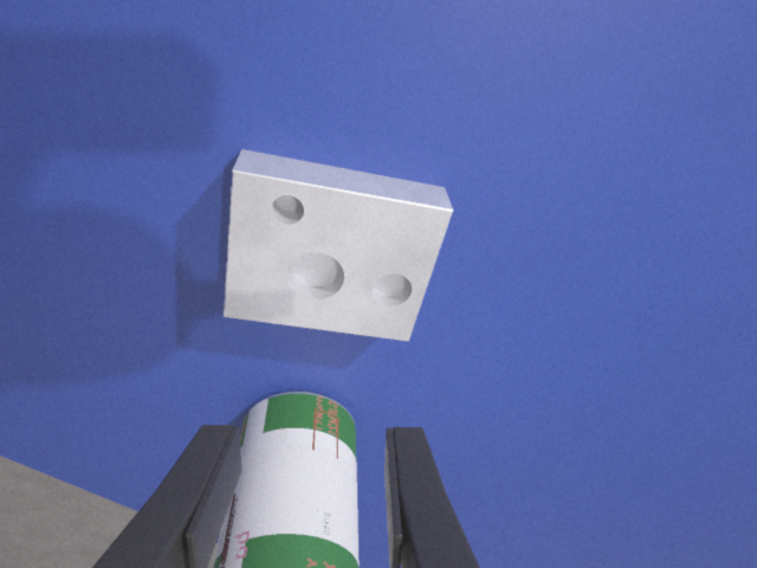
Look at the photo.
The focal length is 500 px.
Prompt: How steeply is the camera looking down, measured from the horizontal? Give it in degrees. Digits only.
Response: 55

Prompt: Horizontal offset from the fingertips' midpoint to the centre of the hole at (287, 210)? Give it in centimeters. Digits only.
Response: 1.6

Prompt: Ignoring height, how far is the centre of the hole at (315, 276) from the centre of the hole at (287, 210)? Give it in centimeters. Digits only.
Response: 3.3

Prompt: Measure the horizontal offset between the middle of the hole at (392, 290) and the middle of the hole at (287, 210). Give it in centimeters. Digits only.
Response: 5.7

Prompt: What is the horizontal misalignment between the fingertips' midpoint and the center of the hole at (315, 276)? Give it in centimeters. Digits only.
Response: 2.6

